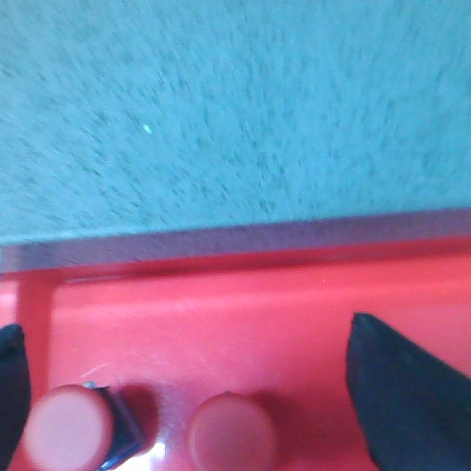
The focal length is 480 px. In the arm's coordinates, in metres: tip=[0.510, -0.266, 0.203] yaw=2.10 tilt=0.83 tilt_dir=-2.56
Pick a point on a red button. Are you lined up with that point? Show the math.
Red button: at (231, 431)
Where the gripper would land, going straight down: (209, 402)
Offset right in the picture ~ 0.009 m
Offset up in the picture ~ -0.011 m
Picture right, in the arm's axes = (cos(yaw), sin(yaw)) = (cos(2.10), sin(2.10)) = (-0.505, 0.863)
Picture up, in the arm's axes = (-sin(yaw), cos(yaw)) = (-0.863, -0.505)
Move = offset right * picture right + offset up * picture up = 0.009 * (-0.505, 0.863) + (-0.011) * (-0.863, -0.505) = (0.005, 0.013) m
Target = tip + move = (0.510, -0.266) + (0.005, 0.013) = (0.515, -0.253) m
Length of the move = sqrt(0.005**2 + 0.013**2) = 0.014 m
Lined up (within 0.02 m)? 0.014 < 0.02, so yes
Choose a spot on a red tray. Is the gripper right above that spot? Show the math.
Red tray: at (174, 333)
Where the gripper would land, going straight down: (209, 402)
Offset right in the picture ~ -0.022 m
Offset up in the picture ~ 0.046 m
Picture right, in the arm's axes = (cos(yaw), sin(yaw)) = (cos(2.10), sin(2.10)) = (-0.505, 0.863)
Picture up, in the arm's axes = (-sin(yaw), cos(yaw)) = (-0.863, -0.505)
Move = offset right * picture right + offset up * picture up = -0.022 * (-0.505, 0.863) + 0.046 * (-0.863, -0.505) = (-0.029, -0.042) m
Target = tip + move = (0.510, -0.266) + (-0.029, -0.042) = (0.481, -0.308) m
Length of the move = sqrt((-0.029)**2 + (-0.042)**2) = 0.051 m
Lined up (within 0.02 m)? 0.051 >= 0.02, so no
